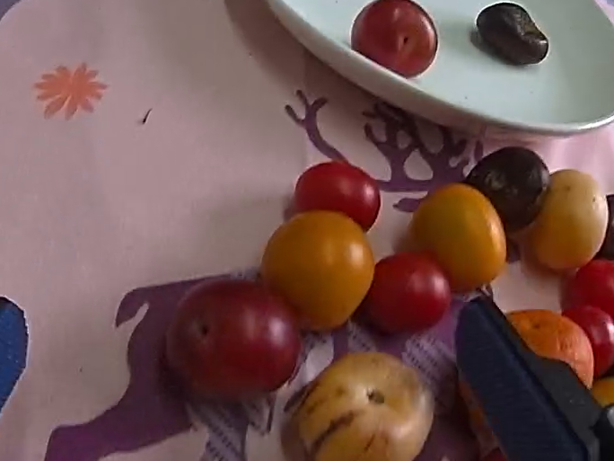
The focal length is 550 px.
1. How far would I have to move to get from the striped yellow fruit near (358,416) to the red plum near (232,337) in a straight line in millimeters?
approx. 42 millimetres
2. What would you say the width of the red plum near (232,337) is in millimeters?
approx. 40 millimetres
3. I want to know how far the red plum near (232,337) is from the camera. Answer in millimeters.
approx. 145 millimetres
